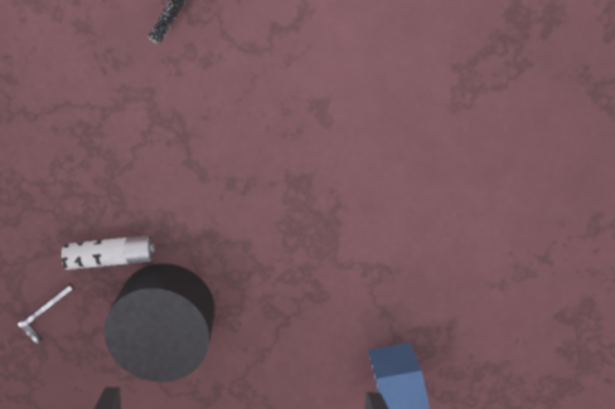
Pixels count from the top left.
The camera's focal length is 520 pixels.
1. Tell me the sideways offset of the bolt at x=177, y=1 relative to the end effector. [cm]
3.3 centimetres to the left
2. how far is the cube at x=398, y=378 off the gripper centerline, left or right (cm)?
8.4 centimetres to the right
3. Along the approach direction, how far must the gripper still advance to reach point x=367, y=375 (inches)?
6.1 inches
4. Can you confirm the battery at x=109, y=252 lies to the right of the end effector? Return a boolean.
false
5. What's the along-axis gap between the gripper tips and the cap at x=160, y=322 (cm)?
13.2 centimetres
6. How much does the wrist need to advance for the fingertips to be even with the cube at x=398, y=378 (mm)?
129 millimetres
